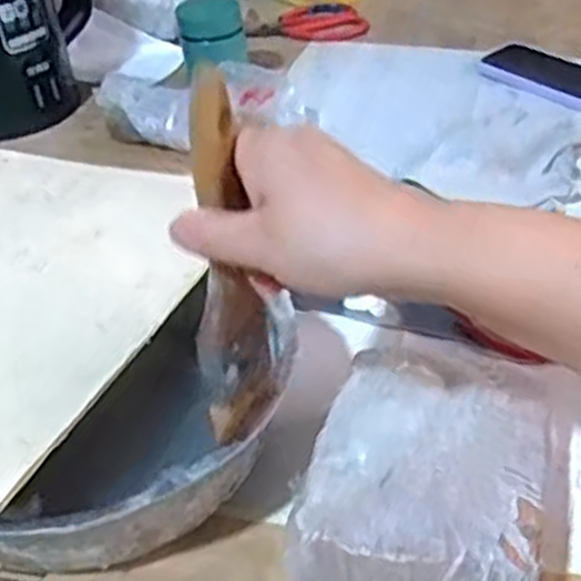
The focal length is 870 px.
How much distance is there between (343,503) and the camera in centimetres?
40.9

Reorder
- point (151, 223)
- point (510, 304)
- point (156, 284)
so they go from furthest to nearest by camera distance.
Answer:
point (151, 223), point (156, 284), point (510, 304)

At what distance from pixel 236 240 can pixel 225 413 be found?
0.10 metres

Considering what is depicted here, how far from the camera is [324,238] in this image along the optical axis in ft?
1.12

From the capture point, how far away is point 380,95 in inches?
36.12

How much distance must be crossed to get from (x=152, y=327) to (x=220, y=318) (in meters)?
0.11

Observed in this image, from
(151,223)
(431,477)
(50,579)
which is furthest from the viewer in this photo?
(151,223)

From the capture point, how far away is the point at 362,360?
0.50 metres

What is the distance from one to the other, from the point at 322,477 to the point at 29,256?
0.813ft

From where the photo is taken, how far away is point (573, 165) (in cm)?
72.3

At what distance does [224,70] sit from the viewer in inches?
32.29

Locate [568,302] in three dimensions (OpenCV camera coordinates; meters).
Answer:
(0.105, 0.005, 0.317)

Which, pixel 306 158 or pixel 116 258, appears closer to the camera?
pixel 306 158

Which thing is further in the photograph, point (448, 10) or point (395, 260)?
point (448, 10)

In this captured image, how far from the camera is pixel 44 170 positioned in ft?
2.14

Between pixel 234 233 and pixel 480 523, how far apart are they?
17.2 cm

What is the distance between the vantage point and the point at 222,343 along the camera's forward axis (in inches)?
15.72

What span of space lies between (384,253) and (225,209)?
0.08m

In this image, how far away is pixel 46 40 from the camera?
876 millimetres

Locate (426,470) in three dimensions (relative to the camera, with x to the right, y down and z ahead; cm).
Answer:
(6.6, 8.6, 42.0)

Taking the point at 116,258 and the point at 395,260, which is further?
the point at 116,258

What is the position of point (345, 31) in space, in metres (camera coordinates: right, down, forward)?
(0.068, -0.319, 1.050)

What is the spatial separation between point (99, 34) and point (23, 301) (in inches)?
23.40
